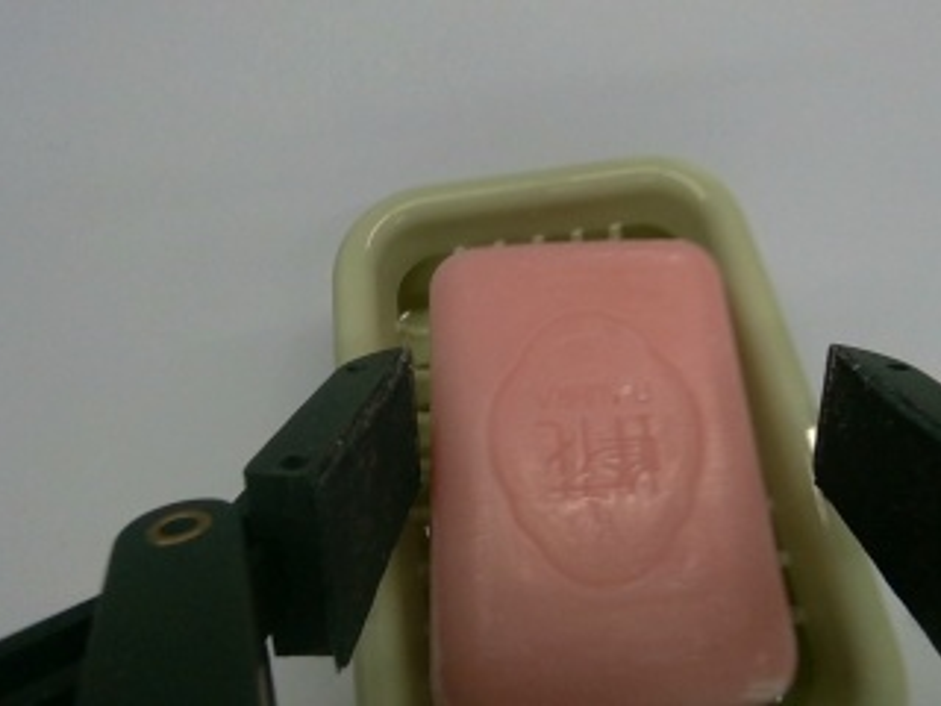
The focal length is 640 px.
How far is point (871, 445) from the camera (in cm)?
8.3
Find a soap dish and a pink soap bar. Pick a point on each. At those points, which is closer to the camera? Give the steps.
Soap dish: pixel (627, 198), depth ≈ 13.9 cm
Pink soap bar: pixel (610, 598), depth ≈ 8.8 cm
Compare the depths: 8.8 < 13.9
Answer: pink soap bar
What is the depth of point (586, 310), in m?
0.107
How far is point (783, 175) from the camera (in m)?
0.176
